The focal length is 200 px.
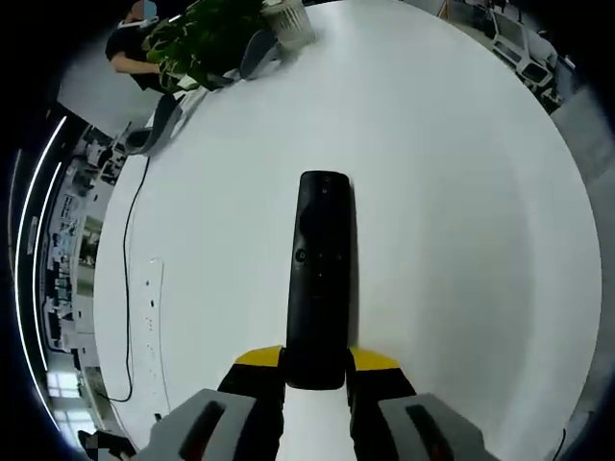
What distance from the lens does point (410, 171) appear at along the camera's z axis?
0.487 feet

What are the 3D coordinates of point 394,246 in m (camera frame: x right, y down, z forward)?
(0.056, 0.001, 0.140)

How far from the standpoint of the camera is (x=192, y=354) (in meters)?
0.171

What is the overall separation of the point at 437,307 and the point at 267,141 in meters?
0.229

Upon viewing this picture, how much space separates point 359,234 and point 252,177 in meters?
0.126

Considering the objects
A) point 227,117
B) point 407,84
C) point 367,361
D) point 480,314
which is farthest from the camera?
point 227,117

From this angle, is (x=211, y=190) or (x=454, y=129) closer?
(x=454, y=129)

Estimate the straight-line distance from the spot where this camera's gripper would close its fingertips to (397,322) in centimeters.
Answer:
5.9

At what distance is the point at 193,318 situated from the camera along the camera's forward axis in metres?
0.180

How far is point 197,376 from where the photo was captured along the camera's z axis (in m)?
0.164

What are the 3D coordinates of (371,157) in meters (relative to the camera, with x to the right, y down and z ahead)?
(0.047, -0.077, 0.162)

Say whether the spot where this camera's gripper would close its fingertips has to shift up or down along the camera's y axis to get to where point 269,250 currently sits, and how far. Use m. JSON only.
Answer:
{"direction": "up", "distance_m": 0.046}

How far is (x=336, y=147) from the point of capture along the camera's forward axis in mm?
174

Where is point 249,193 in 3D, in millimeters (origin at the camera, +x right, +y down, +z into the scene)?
(-68, -52, 191)

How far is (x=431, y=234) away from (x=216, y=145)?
27.9cm

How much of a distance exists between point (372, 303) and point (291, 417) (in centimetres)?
12.5

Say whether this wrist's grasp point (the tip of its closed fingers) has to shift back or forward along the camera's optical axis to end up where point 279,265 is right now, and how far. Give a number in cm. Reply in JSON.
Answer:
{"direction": "forward", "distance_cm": 3.9}

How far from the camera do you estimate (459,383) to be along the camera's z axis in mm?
99

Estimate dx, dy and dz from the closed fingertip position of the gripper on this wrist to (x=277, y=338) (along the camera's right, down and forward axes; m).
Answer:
(-0.030, 0.025, 0.026)

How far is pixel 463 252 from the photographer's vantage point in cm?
12.3

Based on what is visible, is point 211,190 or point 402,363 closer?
point 402,363

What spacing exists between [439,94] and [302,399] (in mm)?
341

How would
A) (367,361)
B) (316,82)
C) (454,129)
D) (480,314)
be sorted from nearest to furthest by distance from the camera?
(367,361), (480,314), (454,129), (316,82)

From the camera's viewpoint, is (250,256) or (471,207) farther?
(250,256)

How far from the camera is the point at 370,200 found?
0.153 metres

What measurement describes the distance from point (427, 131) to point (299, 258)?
0.549ft

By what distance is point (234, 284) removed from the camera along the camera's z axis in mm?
172
